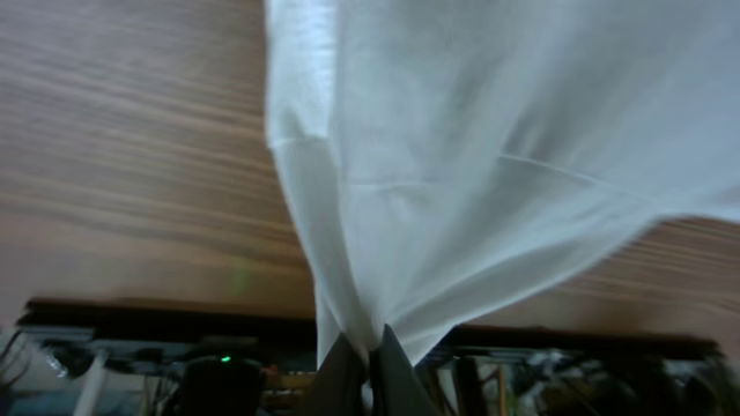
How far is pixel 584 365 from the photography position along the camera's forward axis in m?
0.429

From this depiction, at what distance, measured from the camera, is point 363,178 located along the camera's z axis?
0.633ft

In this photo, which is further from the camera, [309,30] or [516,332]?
[516,332]

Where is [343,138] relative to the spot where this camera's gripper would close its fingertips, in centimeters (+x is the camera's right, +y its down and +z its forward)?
(-1.2, -6.7, 7.9)

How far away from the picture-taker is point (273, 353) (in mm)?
322

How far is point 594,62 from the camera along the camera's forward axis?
0.517 feet

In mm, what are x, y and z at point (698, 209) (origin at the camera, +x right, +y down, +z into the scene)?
(221, 0, 250)

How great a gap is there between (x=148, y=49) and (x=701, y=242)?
14.89 inches

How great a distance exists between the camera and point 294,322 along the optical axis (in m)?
0.342

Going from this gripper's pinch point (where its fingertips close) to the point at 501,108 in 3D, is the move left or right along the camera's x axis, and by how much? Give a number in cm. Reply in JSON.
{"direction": "right", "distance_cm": 6.1}

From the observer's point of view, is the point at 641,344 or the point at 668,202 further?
the point at 641,344

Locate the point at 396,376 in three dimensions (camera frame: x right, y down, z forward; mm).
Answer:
(4, 29, 66)

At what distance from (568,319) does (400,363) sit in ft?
1.295

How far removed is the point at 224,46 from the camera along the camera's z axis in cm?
13.8

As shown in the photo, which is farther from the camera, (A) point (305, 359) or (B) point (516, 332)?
(B) point (516, 332)

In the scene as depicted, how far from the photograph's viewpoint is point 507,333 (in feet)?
1.334

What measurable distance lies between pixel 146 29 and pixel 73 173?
0.095 metres

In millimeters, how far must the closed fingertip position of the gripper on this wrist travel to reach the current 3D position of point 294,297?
223

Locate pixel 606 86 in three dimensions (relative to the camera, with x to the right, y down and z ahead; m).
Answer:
(0.106, -0.056, 0.168)

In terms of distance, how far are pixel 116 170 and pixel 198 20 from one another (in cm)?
9.5

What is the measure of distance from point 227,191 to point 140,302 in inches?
6.44

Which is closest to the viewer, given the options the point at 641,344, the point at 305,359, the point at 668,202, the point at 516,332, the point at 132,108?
the point at 132,108

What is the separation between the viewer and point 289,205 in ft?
0.688

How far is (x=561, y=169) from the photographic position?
20.6cm

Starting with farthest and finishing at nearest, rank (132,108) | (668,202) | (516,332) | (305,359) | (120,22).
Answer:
1. (516,332)
2. (305,359)
3. (668,202)
4. (132,108)
5. (120,22)

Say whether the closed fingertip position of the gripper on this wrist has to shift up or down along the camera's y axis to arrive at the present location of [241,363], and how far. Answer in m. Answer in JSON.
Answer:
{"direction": "down", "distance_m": 0.094}

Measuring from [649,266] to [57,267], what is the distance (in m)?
0.447
